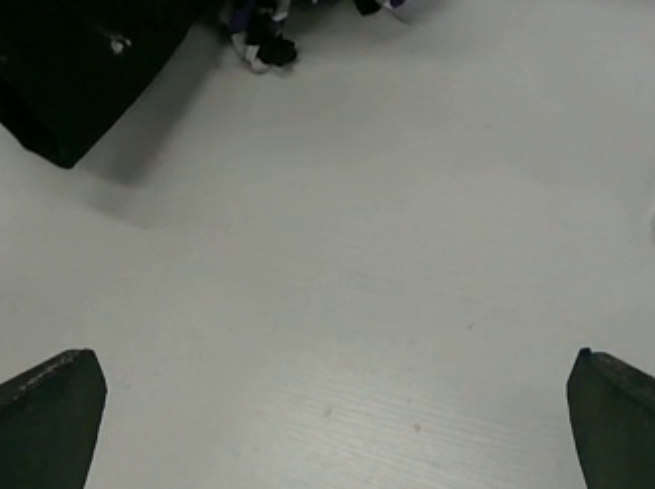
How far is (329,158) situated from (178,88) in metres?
0.137

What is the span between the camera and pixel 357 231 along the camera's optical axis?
1.665 feet

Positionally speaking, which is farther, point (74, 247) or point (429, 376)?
point (74, 247)

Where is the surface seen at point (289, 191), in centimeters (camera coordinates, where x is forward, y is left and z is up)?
(53.0, 2.5, 3.5)

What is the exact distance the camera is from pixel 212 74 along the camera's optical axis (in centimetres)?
58.8

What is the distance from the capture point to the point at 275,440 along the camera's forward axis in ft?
1.502

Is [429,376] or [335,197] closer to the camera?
[429,376]

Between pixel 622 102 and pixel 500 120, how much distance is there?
3.11 inches

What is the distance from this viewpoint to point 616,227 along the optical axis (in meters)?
0.476

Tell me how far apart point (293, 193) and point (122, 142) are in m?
0.141

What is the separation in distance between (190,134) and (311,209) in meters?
0.114

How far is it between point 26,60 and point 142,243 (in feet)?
0.461

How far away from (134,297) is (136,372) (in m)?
0.052

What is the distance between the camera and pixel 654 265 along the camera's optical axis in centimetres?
46.2

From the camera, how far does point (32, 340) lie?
0.516 m

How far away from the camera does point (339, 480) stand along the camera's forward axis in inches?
17.35

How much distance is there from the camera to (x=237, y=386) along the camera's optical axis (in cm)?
47.6

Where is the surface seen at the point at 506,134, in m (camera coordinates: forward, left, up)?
(0.519, -0.118, 0.073)

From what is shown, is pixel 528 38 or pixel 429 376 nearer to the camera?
pixel 429 376

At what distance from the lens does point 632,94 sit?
51.5cm

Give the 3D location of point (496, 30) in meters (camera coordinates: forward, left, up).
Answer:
(0.558, -0.120, 0.152)
